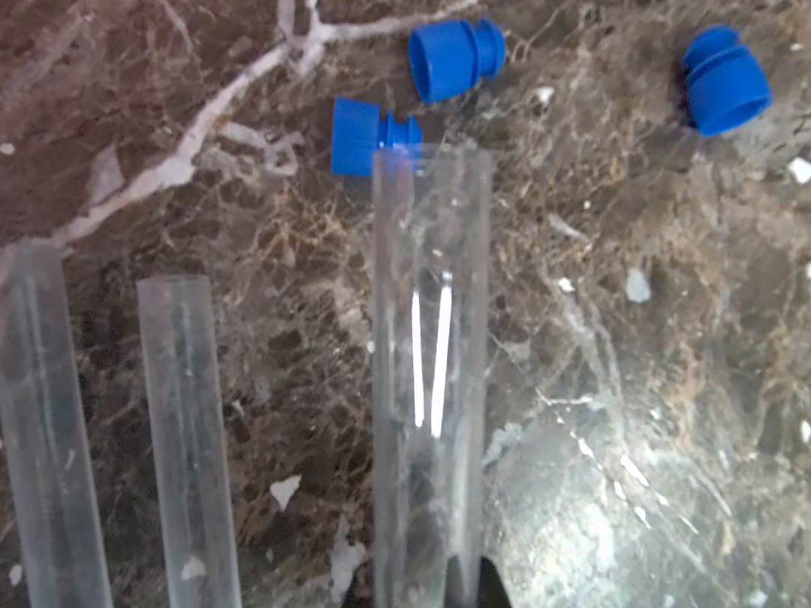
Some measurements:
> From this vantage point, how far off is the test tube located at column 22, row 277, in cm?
Close to 12.0 centimeters.
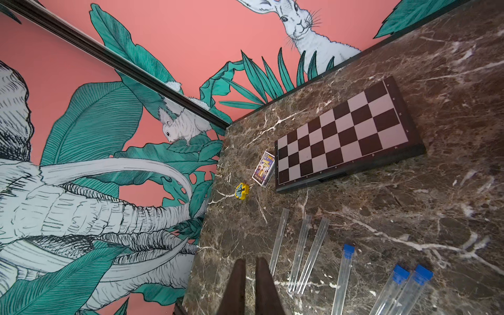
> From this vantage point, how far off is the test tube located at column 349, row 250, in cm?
Close to 29.7 centimeters.
